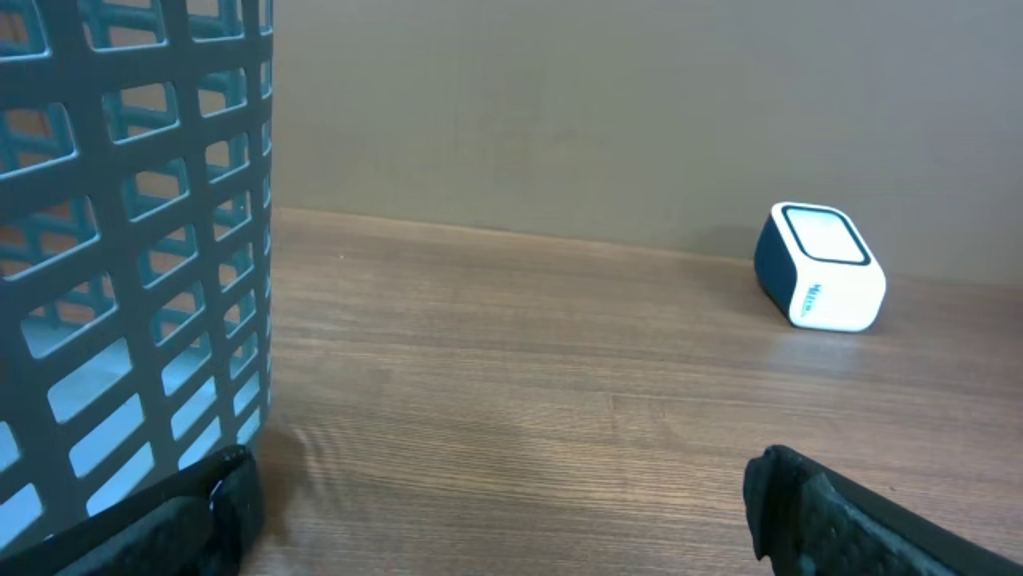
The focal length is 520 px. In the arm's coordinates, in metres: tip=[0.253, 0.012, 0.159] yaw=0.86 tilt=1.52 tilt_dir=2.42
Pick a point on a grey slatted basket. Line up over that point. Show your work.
Grey slatted basket: pixel (90, 245)
Going straight down, the gripper lands: below the image
Gap right in the image ≈ -0.111 m
Gap up in the image ≈ 0.056 m
Image right, in the arm's axes = (cos(yaw), sin(yaw)) = (cos(0.86), sin(0.86)) = (0.652, 0.758)
Image up, in the arm's axes = (-sin(yaw), cos(yaw)) = (-0.758, 0.652)
Move = gap right * image right + gap up * image up = -0.111 * (0.652, 0.758) + 0.056 * (-0.758, 0.652) = (-0.115, -0.048) m
Target = tip + move = (0.253, 0.012) + (-0.115, -0.048) = (0.138, -0.036) m
Length of the move = sqrt((-0.115)^2 + (-0.048)^2) = 0.125 m
Lined up before moving (within 0.02 m)? 0.125 >= 0.02, so no
